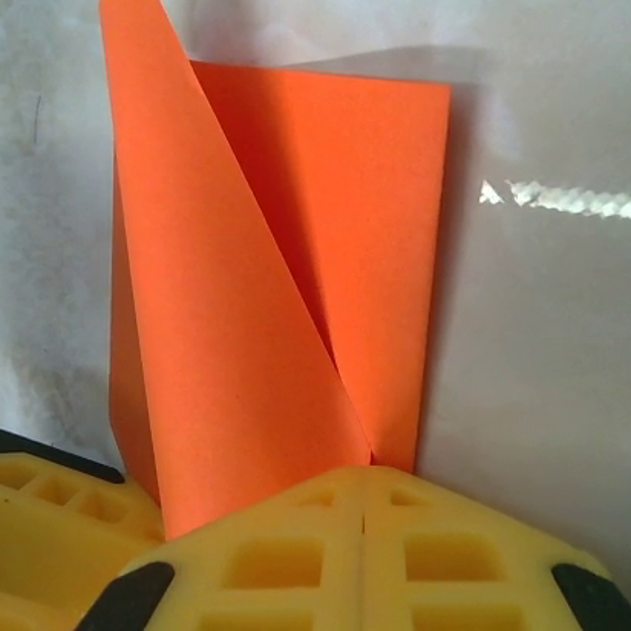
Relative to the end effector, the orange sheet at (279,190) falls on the left.
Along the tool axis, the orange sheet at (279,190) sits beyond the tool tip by 0.02 metres.
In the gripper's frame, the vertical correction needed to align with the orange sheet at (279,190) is 0.04 metres up.
